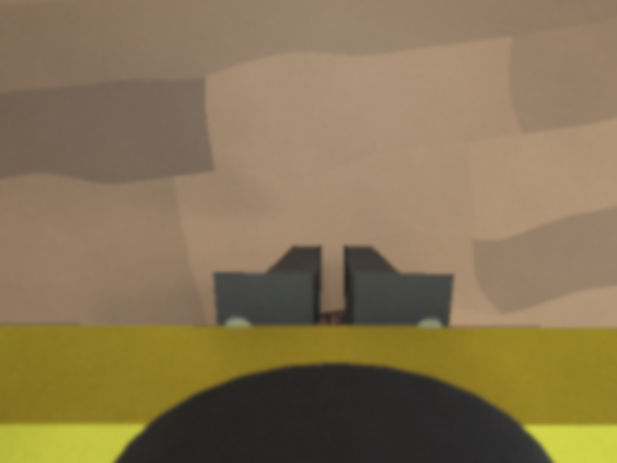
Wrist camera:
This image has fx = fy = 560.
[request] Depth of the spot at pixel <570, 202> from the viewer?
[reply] 16.3 cm
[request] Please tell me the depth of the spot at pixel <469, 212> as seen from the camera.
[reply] 16.6 cm
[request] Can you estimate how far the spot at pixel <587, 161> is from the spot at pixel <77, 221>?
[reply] 15.4 cm
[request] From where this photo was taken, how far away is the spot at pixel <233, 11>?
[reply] 15.4 cm
